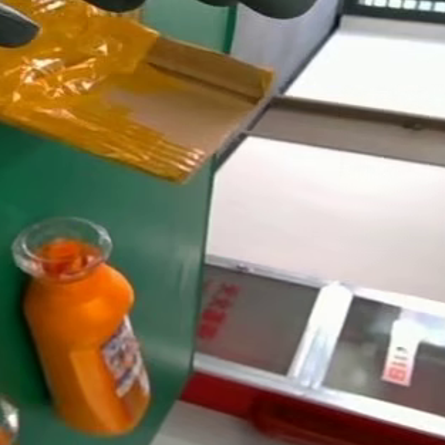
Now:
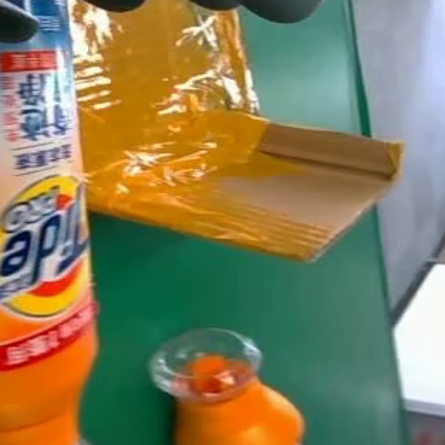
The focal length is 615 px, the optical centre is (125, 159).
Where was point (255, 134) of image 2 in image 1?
[143, 45]
